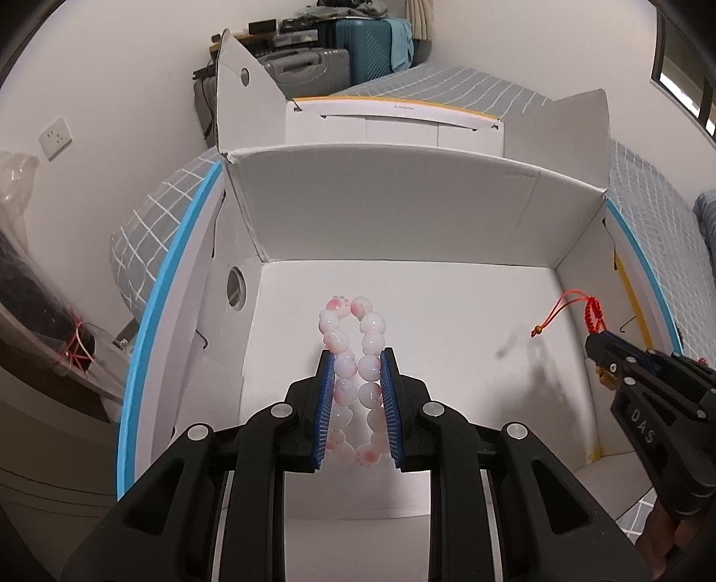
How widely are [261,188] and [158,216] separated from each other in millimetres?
242

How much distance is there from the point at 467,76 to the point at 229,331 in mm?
1170

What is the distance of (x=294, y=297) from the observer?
239mm

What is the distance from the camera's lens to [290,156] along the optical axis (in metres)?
0.17

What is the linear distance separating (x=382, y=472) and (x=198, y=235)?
194 millimetres

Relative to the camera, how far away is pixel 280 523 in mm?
40

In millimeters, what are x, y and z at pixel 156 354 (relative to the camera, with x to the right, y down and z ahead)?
(-89, 27, 97)

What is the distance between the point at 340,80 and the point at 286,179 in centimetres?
77.9

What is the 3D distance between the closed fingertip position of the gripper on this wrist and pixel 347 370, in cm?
1.9

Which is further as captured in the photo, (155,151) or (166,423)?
(155,151)

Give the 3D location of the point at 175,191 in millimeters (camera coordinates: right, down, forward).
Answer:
(-273, -155, 328)

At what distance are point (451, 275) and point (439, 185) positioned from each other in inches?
3.84

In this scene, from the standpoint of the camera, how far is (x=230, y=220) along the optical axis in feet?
0.59

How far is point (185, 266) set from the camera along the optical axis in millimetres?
123

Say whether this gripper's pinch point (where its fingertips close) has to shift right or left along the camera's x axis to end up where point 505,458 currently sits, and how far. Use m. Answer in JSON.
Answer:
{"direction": "right", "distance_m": 0.038}

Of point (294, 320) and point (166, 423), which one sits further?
point (294, 320)

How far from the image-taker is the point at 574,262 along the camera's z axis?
22.7 cm

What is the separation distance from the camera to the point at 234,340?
7.51 inches

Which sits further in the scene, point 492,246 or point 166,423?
point 492,246

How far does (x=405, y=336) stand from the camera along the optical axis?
22.2cm

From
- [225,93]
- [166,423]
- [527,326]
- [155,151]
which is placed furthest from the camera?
[155,151]

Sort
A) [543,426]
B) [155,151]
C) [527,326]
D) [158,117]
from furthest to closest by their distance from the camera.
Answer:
[155,151] → [158,117] → [527,326] → [543,426]

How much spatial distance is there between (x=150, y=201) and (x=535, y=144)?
57.6cm

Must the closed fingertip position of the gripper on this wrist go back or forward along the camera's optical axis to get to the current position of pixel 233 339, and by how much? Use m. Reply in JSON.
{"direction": "forward", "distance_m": 0.059}

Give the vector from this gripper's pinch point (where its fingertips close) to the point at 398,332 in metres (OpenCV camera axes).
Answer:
(0.035, -0.004, 0.093)

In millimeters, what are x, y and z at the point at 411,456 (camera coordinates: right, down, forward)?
(14, 40, 59)

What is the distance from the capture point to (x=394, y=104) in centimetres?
33.5
